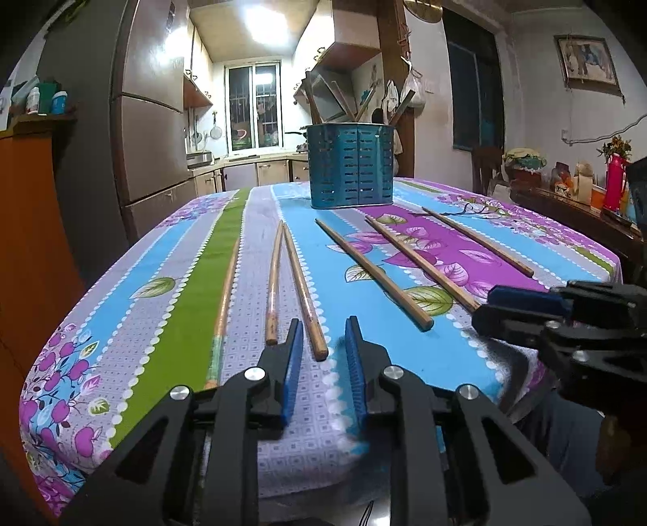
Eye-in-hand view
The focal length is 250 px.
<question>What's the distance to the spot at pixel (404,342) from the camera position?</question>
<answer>12.3cm.</answer>
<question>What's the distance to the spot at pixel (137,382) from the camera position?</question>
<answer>9.4cm.</answer>
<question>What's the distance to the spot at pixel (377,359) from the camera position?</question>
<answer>8.7cm.</answer>
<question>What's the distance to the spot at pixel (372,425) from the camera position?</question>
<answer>6.3cm.</answer>
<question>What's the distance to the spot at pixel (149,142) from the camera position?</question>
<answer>60.6cm.</answer>
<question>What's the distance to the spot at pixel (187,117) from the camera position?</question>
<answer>242.2cm.</answer>
